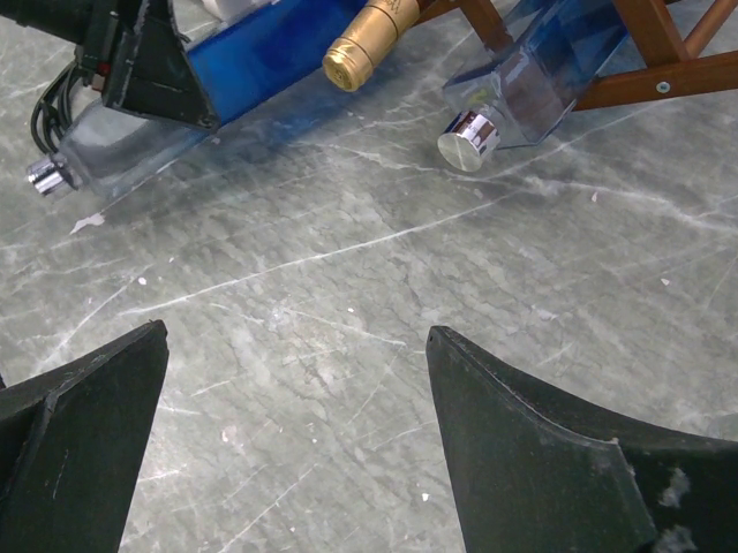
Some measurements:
Operator: In this wrist-cam shot, is the blue bottle @ x=262, y=54 on the left or the right side of the fingers?
Robot: Left.
Operator: Does the silver cap @ x=468, y=141 lie closer than 46cm to the tips of the claw? Answer yes or no.
Robot: Yes.
Operator: remaining TCP advance to the blue bottle @ x=262, y=54?
Robot: Approximately 28.9cm.
